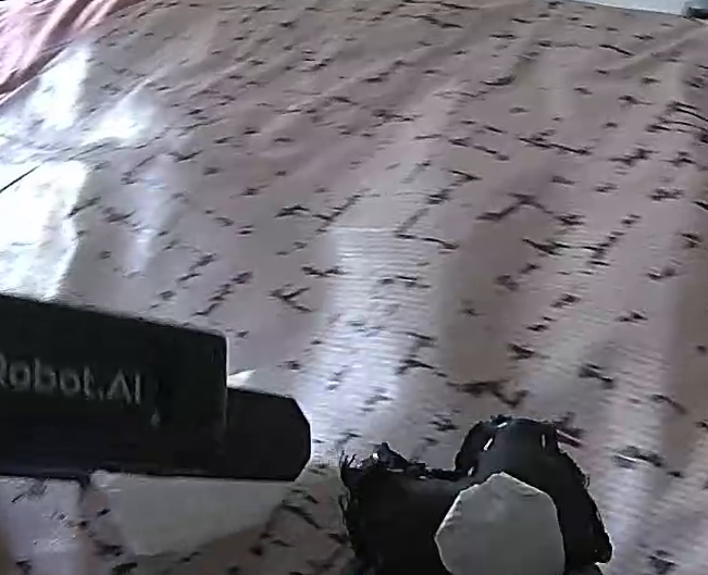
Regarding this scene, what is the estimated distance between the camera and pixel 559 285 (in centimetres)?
24.5

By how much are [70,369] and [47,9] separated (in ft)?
2.332

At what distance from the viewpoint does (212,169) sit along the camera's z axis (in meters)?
0.362

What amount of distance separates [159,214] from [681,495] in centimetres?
24.2

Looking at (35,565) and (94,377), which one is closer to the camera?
(94,377)

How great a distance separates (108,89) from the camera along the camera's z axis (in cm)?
50.7

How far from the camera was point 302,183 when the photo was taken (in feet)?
1.103

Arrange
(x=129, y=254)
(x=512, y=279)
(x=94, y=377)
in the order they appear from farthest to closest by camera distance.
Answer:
1. (x=129, y=254)
2. (x=512, y=279)
3. (x=94, y=377)

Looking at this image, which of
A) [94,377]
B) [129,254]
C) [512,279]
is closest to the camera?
[94,377]

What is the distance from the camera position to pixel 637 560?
16.7cm

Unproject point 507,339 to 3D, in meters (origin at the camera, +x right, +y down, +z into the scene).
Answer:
(0.044, 0.015, 0.230)

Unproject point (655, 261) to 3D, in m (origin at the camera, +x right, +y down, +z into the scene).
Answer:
(0.094, -0.010, 0.243)

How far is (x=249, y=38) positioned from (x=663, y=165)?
298mm

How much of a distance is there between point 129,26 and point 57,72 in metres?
0.066

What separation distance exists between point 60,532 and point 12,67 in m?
0.541

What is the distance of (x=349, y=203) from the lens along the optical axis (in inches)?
12.34

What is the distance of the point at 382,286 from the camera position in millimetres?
264

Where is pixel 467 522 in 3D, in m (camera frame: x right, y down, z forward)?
(0.019, 0.039, 0.131)

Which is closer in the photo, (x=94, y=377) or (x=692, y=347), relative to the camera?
(x=94, y=377)

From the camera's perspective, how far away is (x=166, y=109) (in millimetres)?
436

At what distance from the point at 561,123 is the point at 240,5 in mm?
310

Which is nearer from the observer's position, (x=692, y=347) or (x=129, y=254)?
(x=692, y=347)

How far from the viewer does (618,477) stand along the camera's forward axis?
0.610 feet
